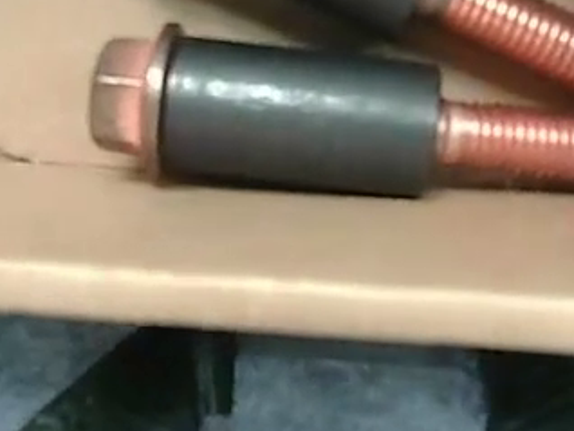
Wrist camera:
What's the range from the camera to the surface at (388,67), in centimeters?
10.2
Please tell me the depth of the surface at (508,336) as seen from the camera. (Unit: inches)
2.8
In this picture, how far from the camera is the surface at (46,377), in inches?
5.1
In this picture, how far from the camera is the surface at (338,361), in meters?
0.125
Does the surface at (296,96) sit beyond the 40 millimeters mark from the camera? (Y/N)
Y
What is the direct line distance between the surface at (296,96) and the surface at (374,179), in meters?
0.014
